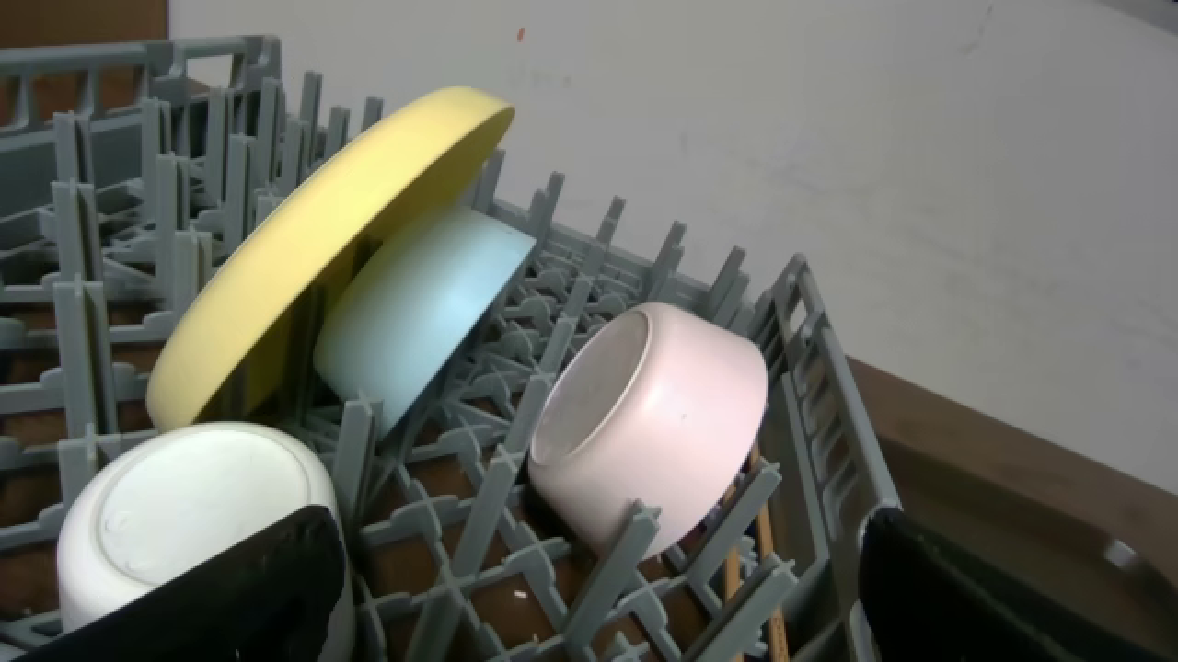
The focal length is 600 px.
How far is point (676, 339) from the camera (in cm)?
23.9
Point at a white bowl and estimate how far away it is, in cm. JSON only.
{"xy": [648, 423], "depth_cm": 22.3}
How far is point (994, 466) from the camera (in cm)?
53.8
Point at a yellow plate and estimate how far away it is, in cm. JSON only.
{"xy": [407, 166], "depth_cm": 17.5}
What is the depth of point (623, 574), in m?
0.220
